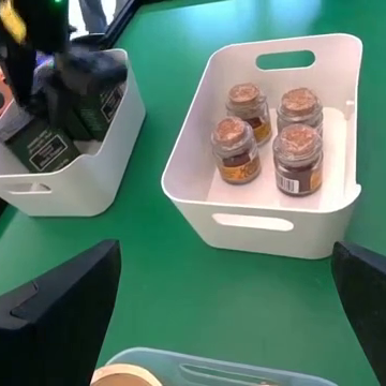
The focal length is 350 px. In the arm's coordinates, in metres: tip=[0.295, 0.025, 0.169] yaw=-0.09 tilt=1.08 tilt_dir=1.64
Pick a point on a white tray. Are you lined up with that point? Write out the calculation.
White tray: at (270, 215)
Where the gripper would land, going straight down: (271, 383)
Offset right in the picture ≈ 0.020 m
Offset up in the picture ≈ 0.084 m
Picture right, in the arm's axes = (cos(yaw), sin(yaw)) = (cos(-0.09), sin(-0.09)) = (0.996, -0.090)
Picture up, in the arm's axes = (-sin(yaw), cos(yaw)) = (0.090, 0.996)
Move = offset right * picture right + offset up * picture up = 0.020 * (0.996, -0.090) + 0.084 * (0.090, 0.996) = (0.027, 0.082) m
Goal = tip + move = (0.295, 0.025) + (0.027, 0.082) = (0.322, 0.107) m
Distance to move = sqrt(0.027^2 + 0.082^2) = 0.086 m
Lined up (within 0.02 m)? 0.086 >= 0.02, so no
